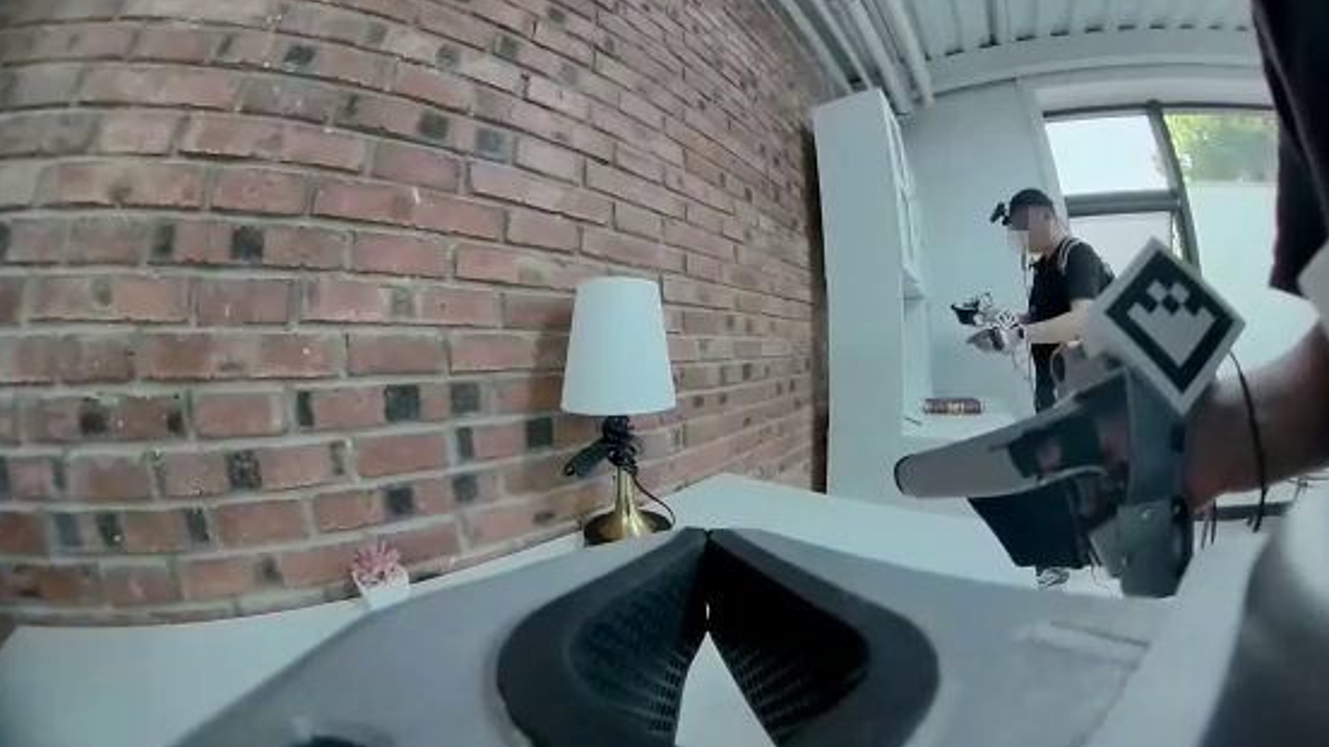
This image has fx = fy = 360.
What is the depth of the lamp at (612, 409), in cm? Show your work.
Actual span ~ 13.1 cm
Edge pixels: (563, 409), (666, 409)
Span in pixels = 666 - 563 = 103 px
Distance = focal length * actual span / span in pixels = 360 * 13.1 / 103 = 45.8 cm
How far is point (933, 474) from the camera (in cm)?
16.6
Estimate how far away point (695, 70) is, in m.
0.759
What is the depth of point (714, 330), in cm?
81.7
